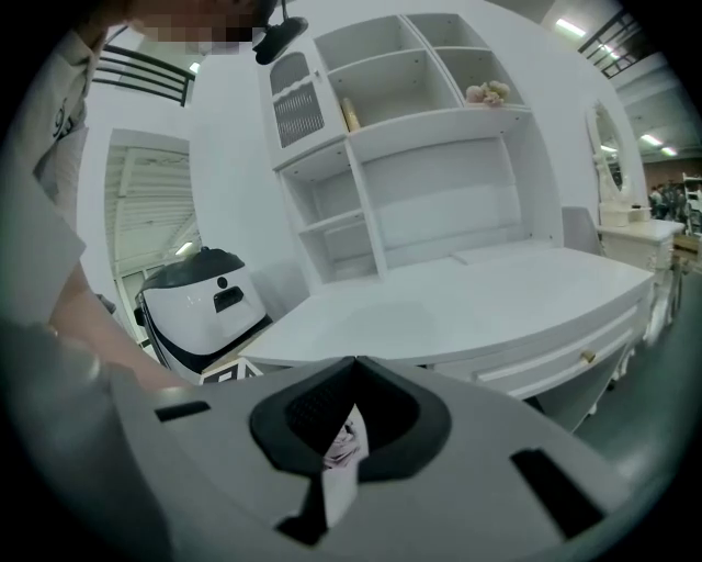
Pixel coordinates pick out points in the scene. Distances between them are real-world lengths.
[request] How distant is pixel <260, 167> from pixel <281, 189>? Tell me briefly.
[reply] Just about 488 millimeters.
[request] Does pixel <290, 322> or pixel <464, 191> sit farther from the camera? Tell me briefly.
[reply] Pixel <464, 191> is more distant.
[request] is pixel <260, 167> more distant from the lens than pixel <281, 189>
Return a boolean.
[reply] true
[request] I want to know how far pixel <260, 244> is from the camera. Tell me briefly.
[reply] Maybe 932 millimeters.
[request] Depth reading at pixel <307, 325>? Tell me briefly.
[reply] Its depth is about 386 millimeters.
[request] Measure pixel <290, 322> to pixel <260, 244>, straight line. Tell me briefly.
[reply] approx 722 millimeters
